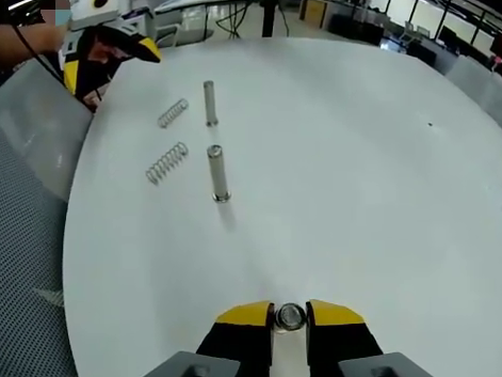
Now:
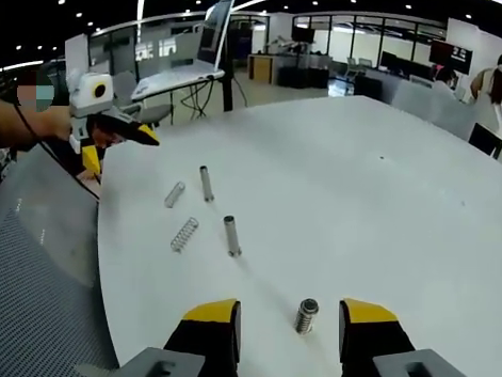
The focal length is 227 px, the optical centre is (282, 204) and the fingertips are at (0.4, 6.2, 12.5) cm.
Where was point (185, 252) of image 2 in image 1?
[163, 184]
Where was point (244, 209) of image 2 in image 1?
[246, 143]
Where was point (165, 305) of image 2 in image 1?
[122, 250]
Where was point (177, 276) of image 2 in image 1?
[144, 214]
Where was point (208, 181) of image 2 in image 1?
[213, 101]
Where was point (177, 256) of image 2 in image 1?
[152, 189]
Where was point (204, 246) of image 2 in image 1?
[187, 180]
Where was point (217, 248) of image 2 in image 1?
[202, 185]
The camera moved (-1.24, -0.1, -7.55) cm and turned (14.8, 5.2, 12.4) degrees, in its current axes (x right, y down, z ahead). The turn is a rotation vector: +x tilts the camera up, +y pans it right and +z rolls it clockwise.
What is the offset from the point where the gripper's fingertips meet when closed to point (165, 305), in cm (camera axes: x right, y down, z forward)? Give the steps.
Match in image 1: (122, 250)
Lens distortion: too large to triangulate
Depth by eye ≈ 20.6 cm
Right of the camera ≈ -12.8 cm
Down from the camera ≈ 11.1 cm
From the fingertips = (right, down, depth) − fingertips = (-12.8, 11.1, 20.6) − (0.4, 6.2, 12.5) = (-13.2, 4.9, 8.1) cm
Between the fingers? no
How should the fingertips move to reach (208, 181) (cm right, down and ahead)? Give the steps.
Match in image 1: (213, 101)
Lens distortion: too large to triangulate
Depth by eye ≈ 32.3 cm
Right of the camera ≈ -11.0 cm
Down from the camera ≈ -3.5 cm
From the fingertips = (right, down, depth) − fingertips = (-11.0, -3.5, 32.3) − (0.4, 6.2, 12.5) = (-11.4, -9.7, 19.8) cm
Between the fingers? no
